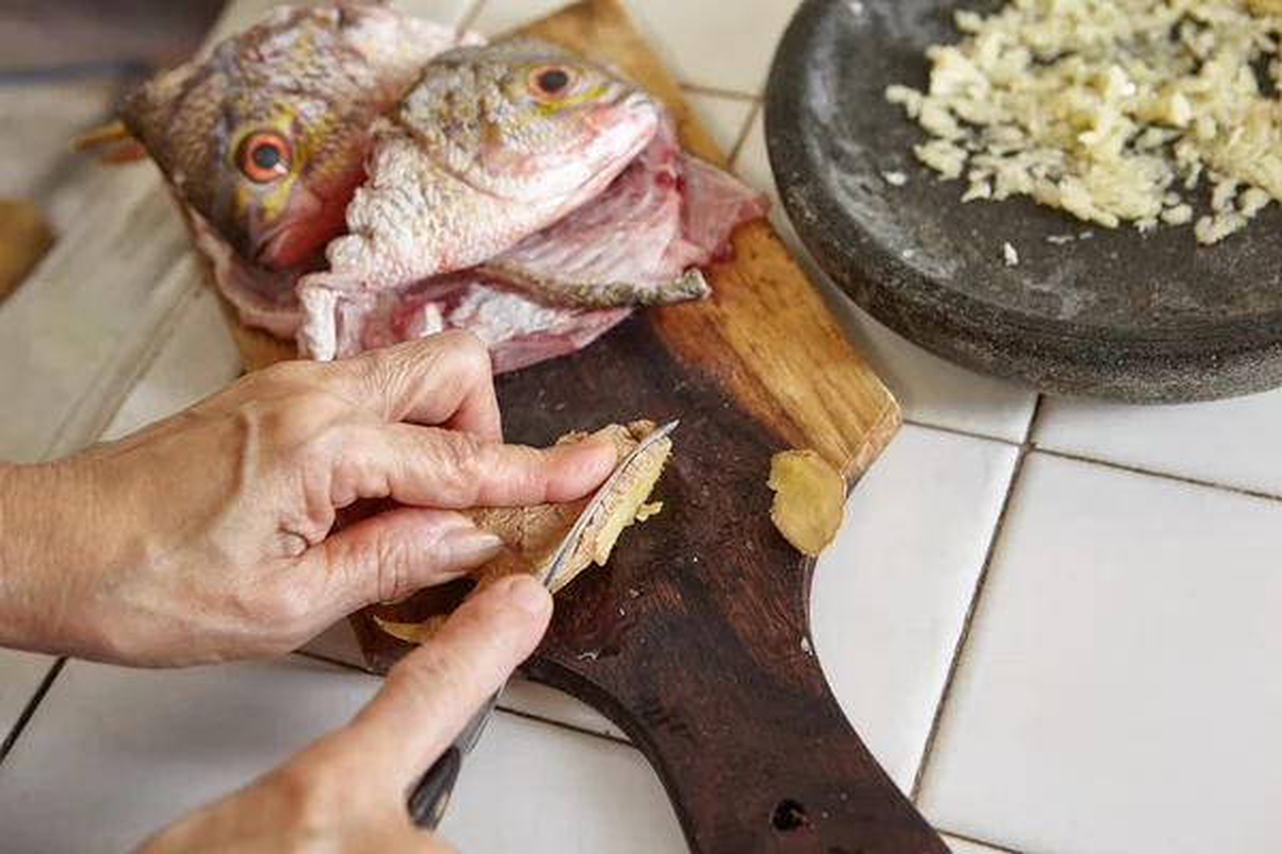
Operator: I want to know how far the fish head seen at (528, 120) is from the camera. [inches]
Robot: 25.6 in
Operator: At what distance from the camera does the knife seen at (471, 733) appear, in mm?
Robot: 502 mm
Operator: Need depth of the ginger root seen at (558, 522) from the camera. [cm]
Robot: 56.8 cm
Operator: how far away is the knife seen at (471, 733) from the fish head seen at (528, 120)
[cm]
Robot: 23.3 cm
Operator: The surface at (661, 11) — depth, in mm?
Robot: 788 mm
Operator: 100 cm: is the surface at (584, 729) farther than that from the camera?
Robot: no
